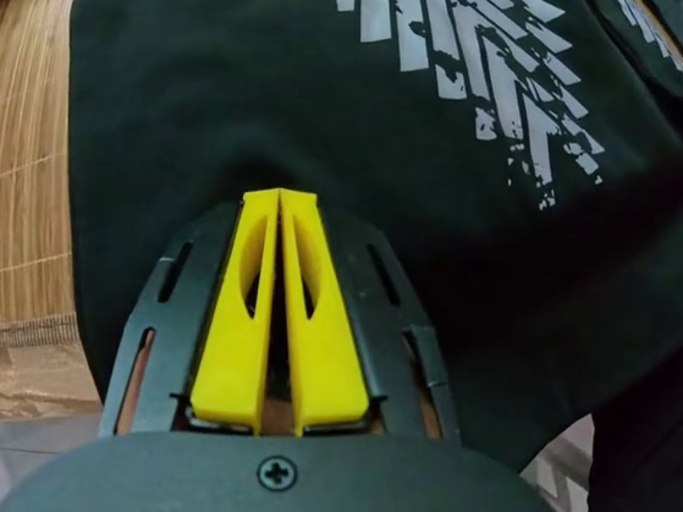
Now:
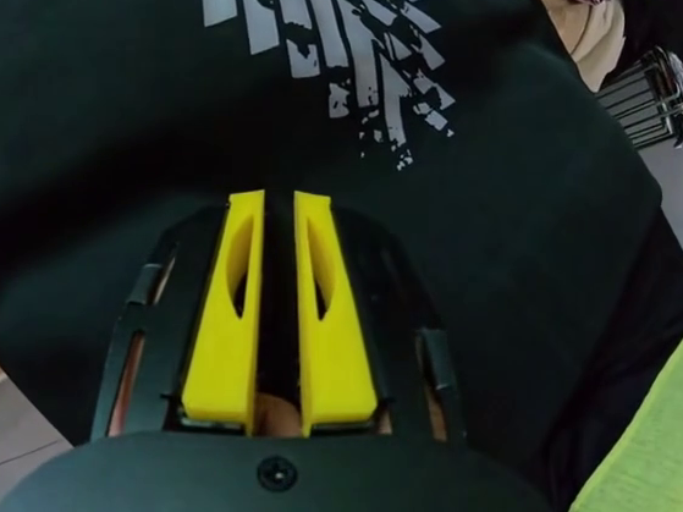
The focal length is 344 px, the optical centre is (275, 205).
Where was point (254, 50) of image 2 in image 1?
[405, 68]
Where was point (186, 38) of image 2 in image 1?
[344, 49]
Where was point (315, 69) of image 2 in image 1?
[462, 93]
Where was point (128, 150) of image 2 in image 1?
[276, 134]
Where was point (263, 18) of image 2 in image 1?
[414, 43]
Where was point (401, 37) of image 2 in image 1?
[542, 84]
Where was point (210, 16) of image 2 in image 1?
[367, 34]
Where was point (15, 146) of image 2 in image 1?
[172, 110]
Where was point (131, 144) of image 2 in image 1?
[280, 129]
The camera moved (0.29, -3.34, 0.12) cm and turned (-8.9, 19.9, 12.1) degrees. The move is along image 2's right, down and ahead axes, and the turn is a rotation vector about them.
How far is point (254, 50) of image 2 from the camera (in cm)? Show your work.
Match in image 1: (405, 68)
Lens distortion: too large to triangulate
Depth ≈ 20.4 cm
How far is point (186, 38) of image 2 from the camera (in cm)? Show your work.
Match in image 1: (344, 49)
Lens distortion: too large to triangulate
Depth ≈ 19.5 cm
